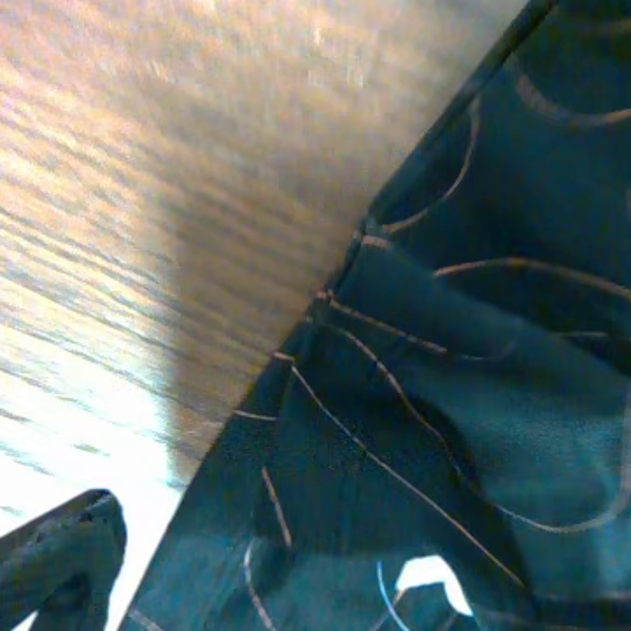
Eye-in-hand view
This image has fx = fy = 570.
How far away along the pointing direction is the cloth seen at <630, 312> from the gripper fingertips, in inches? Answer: 2.2
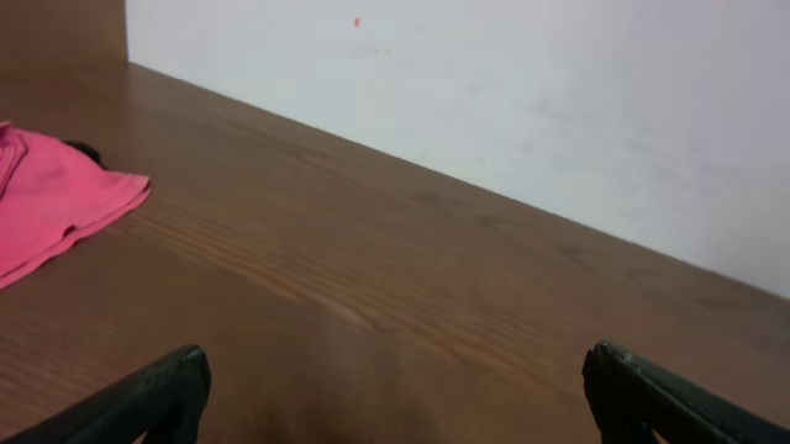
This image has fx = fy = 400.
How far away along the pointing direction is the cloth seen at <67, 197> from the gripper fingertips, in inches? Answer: 9.5
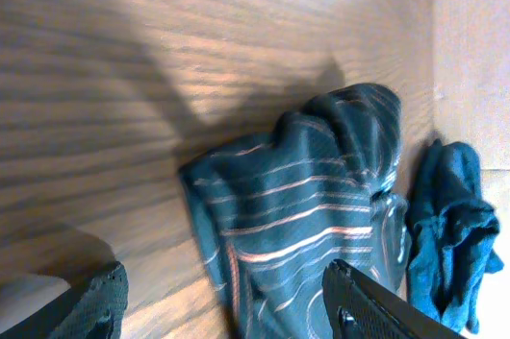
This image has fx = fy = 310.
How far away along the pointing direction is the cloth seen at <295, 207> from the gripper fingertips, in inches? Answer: 1.2
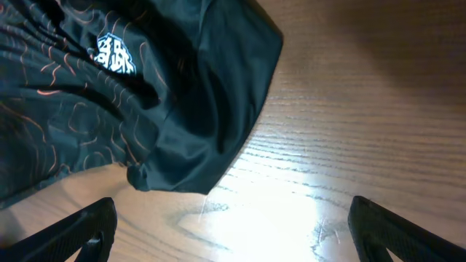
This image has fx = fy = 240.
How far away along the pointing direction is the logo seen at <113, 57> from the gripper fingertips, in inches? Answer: 5.7
